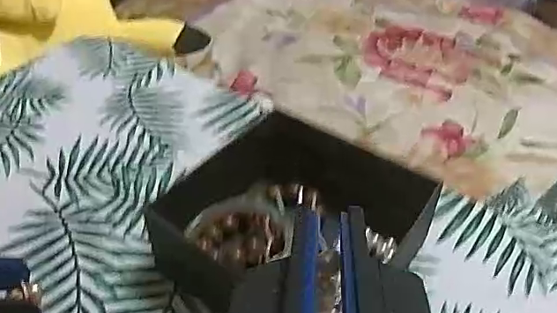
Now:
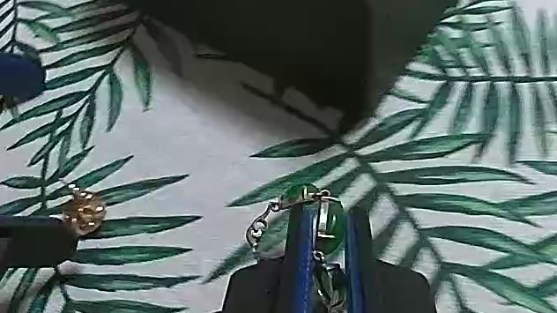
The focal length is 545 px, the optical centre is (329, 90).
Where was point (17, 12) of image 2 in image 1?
[76, 261]
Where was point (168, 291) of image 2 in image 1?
out of view
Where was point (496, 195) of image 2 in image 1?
out of view
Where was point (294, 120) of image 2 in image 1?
out of view
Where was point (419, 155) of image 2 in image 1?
out of view
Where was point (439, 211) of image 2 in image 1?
out of view
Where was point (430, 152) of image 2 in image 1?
out of view
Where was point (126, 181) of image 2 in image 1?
out of view
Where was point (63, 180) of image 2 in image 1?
out of view
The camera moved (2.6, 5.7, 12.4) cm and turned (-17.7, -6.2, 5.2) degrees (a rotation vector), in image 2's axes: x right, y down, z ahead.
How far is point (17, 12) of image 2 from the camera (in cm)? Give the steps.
Same point in image 1: (76, 261)
Lens distortion: too large to triangulate
Estimated depth ≈ 22.6 cm
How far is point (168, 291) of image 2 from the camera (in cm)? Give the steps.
Same point in image 1: out of view, so can't triangulate
Estimated depth ≈ 14.4 cm
